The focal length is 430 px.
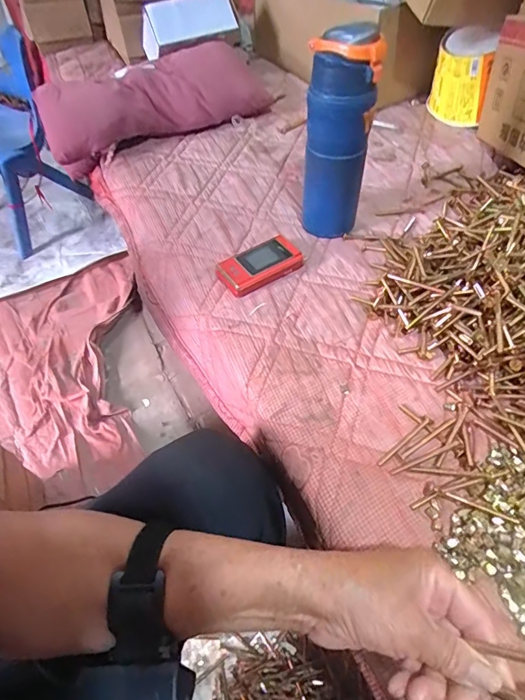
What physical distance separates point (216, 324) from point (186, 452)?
0.17 meters

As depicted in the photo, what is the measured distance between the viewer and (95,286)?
119.0cm

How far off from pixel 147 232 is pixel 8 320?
70.6 cm

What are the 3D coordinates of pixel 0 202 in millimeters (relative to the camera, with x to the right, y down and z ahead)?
(-769, -435, 1275)

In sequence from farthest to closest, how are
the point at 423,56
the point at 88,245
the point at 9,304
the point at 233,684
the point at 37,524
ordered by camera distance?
1. the point at 88,245
2. the point at 9,304
3. the point at 423,56
4. the point at 233,684
5. the point at 37,524

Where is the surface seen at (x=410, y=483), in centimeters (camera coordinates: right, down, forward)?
(13.0, 11.7, 38.0)

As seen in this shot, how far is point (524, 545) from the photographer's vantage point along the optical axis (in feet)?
1.09

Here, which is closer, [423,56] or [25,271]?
[423,56]

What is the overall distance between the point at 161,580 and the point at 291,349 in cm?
26.3

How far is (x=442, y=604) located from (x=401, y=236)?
1.477 feet

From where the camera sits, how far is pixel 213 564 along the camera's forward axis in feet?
0.94

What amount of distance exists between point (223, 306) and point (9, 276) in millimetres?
927

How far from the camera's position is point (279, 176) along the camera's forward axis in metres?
0.68

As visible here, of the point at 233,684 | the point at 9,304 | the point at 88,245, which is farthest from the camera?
the point at 88,245

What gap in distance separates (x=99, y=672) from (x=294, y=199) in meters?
0.59

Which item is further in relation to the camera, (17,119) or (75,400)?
(17,119)

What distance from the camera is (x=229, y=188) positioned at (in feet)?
2.19

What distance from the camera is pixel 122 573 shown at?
287 mm

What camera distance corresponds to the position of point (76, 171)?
28.27 inches

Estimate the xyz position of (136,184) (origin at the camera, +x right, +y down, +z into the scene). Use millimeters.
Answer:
(-196, -258, 675)

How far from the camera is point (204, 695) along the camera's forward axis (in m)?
0.68

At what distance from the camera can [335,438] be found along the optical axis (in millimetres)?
411

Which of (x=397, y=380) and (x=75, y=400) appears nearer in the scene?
(x=397, y=380)
